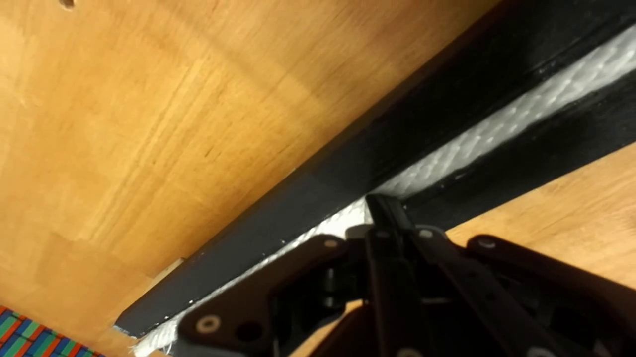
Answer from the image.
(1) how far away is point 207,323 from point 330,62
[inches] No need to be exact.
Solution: 6 in
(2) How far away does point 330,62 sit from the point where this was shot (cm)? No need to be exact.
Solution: 19 cm
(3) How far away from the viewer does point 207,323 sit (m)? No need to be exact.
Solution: 0.08 m
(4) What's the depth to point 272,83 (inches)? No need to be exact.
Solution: 8 in
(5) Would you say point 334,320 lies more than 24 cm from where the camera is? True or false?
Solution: False
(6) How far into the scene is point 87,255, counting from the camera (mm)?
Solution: 373 mm
